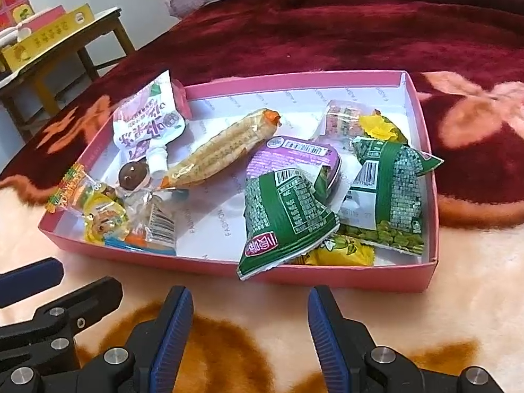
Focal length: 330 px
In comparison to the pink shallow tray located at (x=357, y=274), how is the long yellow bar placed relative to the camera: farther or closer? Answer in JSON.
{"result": "farther"}
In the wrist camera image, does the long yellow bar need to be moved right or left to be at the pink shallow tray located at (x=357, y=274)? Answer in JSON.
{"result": "right"}
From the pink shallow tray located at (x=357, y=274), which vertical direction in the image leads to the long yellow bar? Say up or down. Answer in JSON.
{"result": "up"}
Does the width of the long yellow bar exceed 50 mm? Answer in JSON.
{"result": false}
